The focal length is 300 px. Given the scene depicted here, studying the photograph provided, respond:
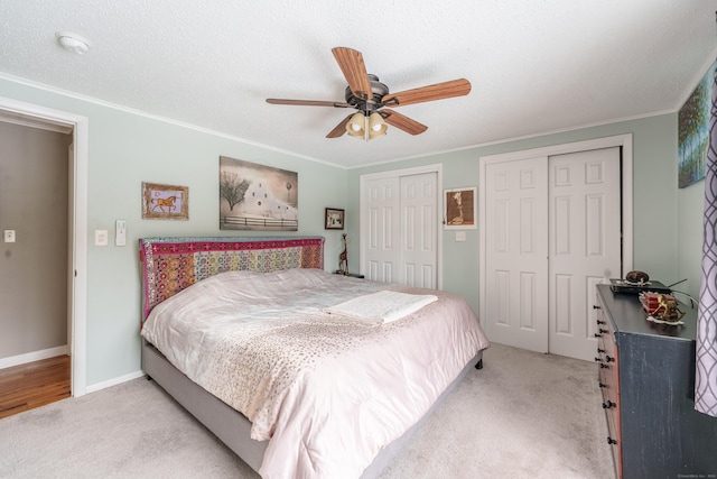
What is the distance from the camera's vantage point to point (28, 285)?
297 cm

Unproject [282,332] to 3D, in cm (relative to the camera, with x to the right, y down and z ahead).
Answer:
(-44, 54, 174)

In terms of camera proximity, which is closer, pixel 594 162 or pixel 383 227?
pixel 594 162

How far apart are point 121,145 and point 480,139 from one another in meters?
3.47

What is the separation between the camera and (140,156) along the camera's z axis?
2635mm

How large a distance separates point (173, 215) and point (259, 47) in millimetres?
1848

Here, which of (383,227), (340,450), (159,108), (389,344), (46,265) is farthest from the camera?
(383,227)

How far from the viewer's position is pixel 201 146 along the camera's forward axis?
3029 millimetres

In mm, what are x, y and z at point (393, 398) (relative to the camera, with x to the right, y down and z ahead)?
(184, 828, 1565)

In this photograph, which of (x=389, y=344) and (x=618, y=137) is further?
(x=618, y=137)

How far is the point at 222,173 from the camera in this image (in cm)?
319

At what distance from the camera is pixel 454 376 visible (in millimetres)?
2145

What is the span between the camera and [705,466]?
4.04ft

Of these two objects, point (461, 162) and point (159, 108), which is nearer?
point (159, 108)

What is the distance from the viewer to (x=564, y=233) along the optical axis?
3.11m

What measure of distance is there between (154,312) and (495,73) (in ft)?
10.2

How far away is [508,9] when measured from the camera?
4.63 feet

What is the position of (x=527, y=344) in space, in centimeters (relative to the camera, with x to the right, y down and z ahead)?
(185, 116, 331)

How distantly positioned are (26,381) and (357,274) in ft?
11.7

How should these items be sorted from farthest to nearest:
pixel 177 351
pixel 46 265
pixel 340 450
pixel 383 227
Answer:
pixel 383 227 > pixel 46 265 > pixel 177 351 > pixel 340 450

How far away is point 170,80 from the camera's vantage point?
2074 mm

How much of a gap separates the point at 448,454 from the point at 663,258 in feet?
8.32

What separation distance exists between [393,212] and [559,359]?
8.36 ft
